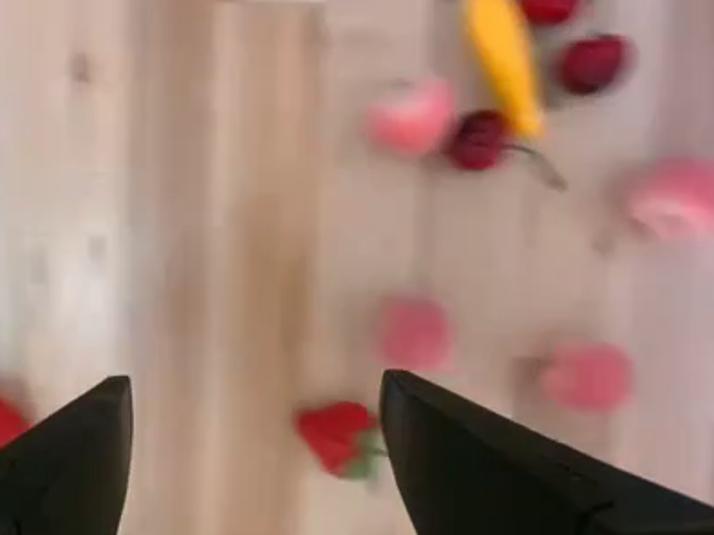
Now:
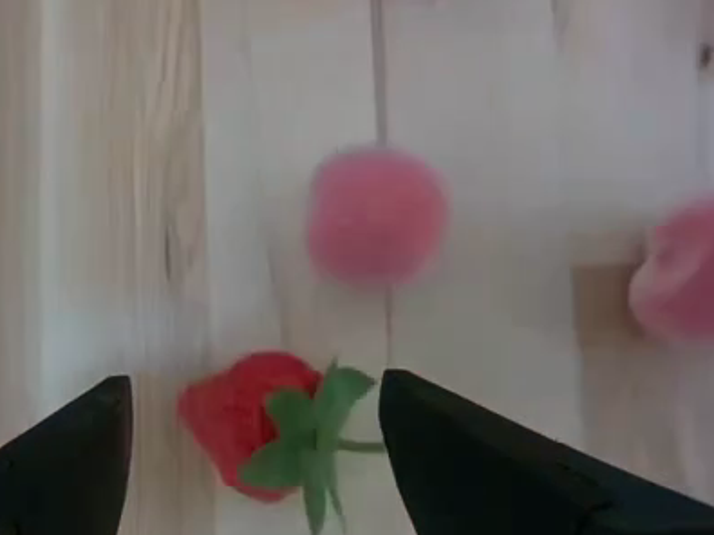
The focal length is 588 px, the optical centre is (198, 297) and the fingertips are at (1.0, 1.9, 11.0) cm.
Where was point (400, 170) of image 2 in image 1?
[425, 309]
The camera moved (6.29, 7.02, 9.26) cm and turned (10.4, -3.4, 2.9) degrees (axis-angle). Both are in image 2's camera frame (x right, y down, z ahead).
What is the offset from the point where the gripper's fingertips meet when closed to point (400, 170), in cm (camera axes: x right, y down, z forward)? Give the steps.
Same point in image 1: (425, 309)
Lens distortion: small
With the camera's turn undone = (425, 309) rotated by (-10.4, 3.4, -2.9) degrees = (474, 406)
Disparity in y = 406 − 170 = 236 px
Pixels from centre = 406 − 297 = 109 px
Depth = (focal length × move down − pixels from centre × move ahead) ÷ disparity = (588 × 7.02 − 109 × 9.26) ÷ 236 = (4127.76 − 1009.34) ÷ 236 = 3118.42 ÷ 236 = 13.2 cm
Right of the camera = (x − centre x) × depth ÷ focal length = (400 − 198) × 13.2 ÷ 588 = 4.5 cm
Down from the camera = (y − centre y) × depth ÷ focal length = (170 − 297) × 13.2 ÷ 588 = -2.9 cm
Offset = (right, down, depth) − fingertips = (4.5, -2.9, 13.2) − (1.0, 1.9, 11.0) = (3.5, -4.8, 2.2) cm
Between the fingers? no
